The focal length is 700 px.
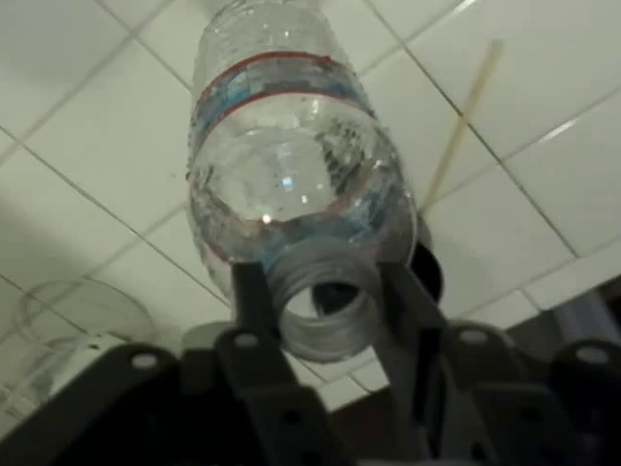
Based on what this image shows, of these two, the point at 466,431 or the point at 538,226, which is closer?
the point at 466,431

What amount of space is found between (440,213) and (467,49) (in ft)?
0.402

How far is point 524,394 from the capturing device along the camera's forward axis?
0.109 metres

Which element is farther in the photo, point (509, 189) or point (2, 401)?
point (2, 401)

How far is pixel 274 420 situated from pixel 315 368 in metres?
0.527

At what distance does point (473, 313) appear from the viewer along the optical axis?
0.571 metres

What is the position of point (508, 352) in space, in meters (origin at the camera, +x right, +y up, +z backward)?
(0.034, -0.021, -0.130)

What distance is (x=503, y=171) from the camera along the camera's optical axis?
0.486 m

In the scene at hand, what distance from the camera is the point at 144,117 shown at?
1.432ft

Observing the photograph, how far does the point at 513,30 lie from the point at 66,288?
0.359 m

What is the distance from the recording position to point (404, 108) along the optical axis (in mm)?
450

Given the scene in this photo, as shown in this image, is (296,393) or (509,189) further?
(509,189)

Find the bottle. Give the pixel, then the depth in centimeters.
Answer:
(285, 162), 18.9 centimeters

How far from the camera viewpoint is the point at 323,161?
0.188 m

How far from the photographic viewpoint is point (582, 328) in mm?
1855

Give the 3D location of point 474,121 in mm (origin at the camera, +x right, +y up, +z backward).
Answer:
(100, 70, -460)

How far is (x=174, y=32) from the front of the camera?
40.3 cm

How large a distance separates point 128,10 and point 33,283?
239 mm
